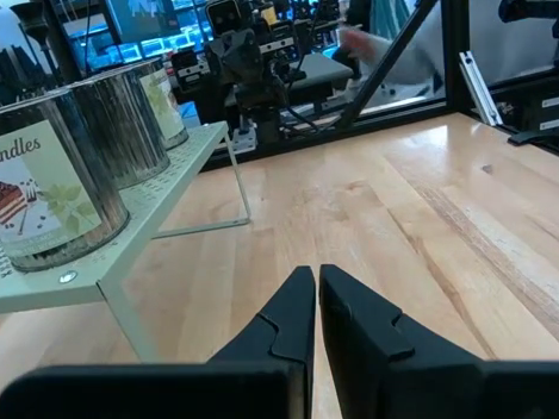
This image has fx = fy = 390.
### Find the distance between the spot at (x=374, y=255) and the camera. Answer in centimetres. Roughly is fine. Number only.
39

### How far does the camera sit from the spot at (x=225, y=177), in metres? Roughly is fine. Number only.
0.69

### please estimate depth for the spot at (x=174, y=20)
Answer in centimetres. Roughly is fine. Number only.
113

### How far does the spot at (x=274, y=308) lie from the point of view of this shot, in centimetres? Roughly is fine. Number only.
8

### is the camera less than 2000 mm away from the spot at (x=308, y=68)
yes

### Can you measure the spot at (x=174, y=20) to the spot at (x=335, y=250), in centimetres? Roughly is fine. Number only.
100

